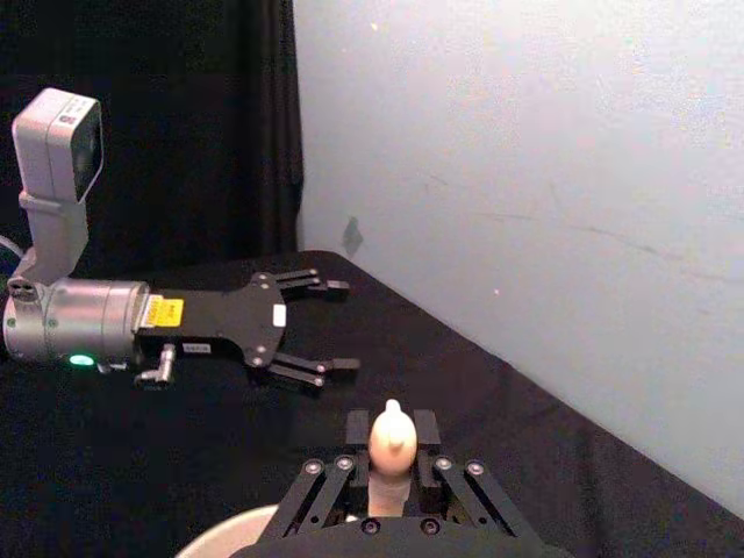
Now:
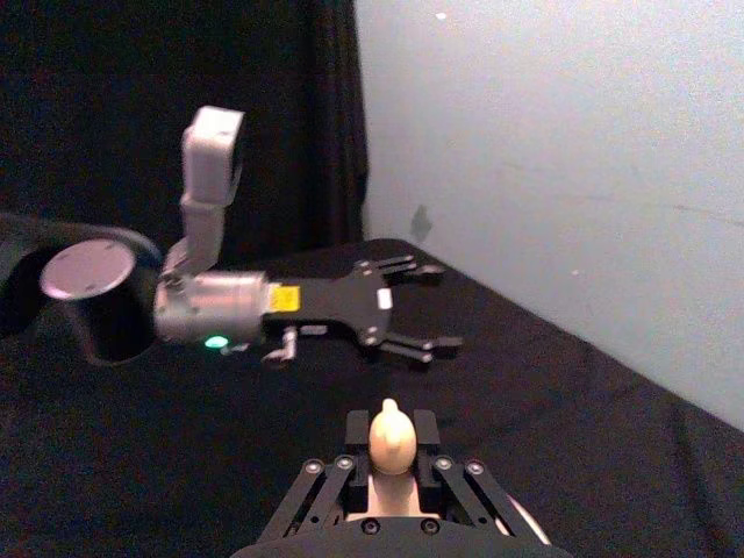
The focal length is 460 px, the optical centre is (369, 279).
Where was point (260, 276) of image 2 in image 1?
[137, 286]
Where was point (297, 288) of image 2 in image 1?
[181, 301]
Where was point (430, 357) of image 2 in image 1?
[323, 380]
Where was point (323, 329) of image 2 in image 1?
[207, 347]
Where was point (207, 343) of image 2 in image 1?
[72, 361]
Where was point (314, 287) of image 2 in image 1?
[201, 301]
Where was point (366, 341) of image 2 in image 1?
[253, 361]
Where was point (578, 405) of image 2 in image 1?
[491, 429]
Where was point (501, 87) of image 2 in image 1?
[429, 100]
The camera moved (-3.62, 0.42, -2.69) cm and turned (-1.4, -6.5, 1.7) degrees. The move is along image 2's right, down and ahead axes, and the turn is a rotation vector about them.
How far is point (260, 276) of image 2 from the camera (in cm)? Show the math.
In image 1: (137, 286)
Lens distortion: small
With the camera's turn undone = (137, 286) rotated by (1.4, 6.5, -1.7) degrees = (199, 280)
Disparity in x = 199 − 260 = -61 px
Pixels from centre = 199 − 369 = -170 px
Depth = (focal length × move right − pixels from centre × move ahead) / disparity = (460 × (-3.62) − (-170) × (-2.69)) / (-61) = (-1665.2 − 457.3) / (-61) = -2122.5 / (-61) = 34.8 cm
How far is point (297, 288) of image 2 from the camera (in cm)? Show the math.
In image 1: (181, 301)
Lens distortion: small
With the camera's turn undone = (181, 301) rotated by (1.4, 6.5, -1.7) degrees = (240, 294)
Disparity in x = 240 − 297 = -57 px
Pixels from centre = 240 − 369 = -129 px
Depth = (focal length × move right − pixels from centre × move ahead) / disparity = (460 × (-3.62) − (-129) × (-2.69)) / (-57) = (-1665.2 − 347.01) / (-57) = -2012.21 / (-57) = 35.3 cm
